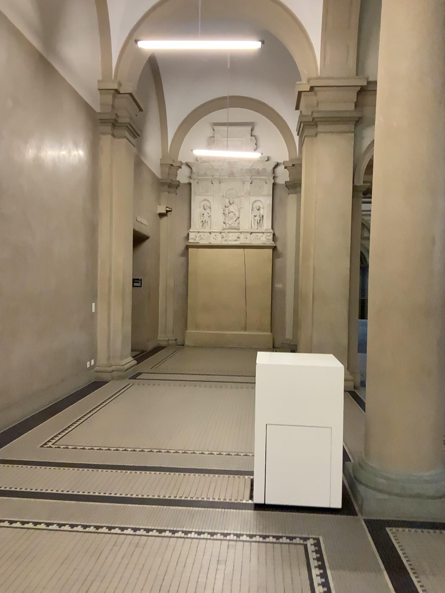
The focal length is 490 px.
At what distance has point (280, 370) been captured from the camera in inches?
134

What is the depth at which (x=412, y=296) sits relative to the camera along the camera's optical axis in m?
3.36

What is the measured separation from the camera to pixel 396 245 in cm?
341

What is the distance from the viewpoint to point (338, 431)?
11.0ft

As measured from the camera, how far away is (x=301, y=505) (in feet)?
11.1

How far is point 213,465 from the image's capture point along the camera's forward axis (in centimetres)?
416

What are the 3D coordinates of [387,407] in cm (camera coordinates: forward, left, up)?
(346, -115, -79)

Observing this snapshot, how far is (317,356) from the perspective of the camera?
3561 mm

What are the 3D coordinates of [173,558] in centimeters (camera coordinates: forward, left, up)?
(274, 28, -146)

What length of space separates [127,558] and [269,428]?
120cm

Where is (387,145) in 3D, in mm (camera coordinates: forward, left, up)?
(3432, -1138, 1036)

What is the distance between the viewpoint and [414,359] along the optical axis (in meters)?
3.36

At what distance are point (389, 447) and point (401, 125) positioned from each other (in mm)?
2240

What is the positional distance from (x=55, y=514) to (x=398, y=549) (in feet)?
7.03

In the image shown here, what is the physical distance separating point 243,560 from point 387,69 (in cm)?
331

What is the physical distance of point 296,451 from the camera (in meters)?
3.39

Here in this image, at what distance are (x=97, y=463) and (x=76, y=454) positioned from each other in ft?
1.00
